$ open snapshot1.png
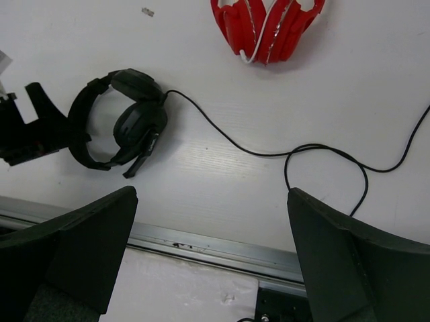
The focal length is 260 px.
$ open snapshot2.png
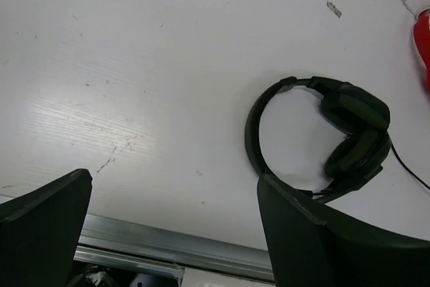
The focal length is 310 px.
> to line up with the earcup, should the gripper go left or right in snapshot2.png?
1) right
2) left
1
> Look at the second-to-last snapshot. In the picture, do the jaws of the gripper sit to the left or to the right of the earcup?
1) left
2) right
2
